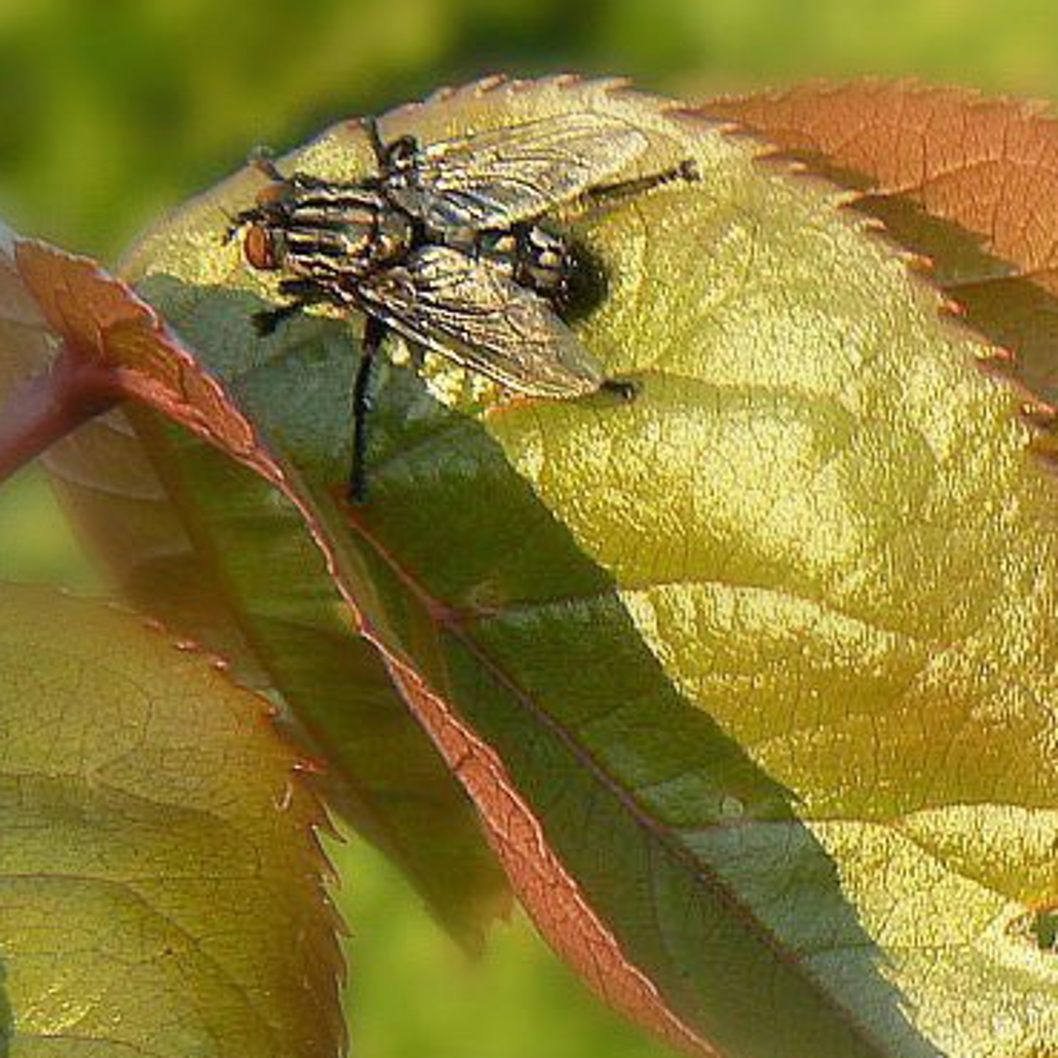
longest side of the fly:
0.013 m
width of the fly:
0.007 m
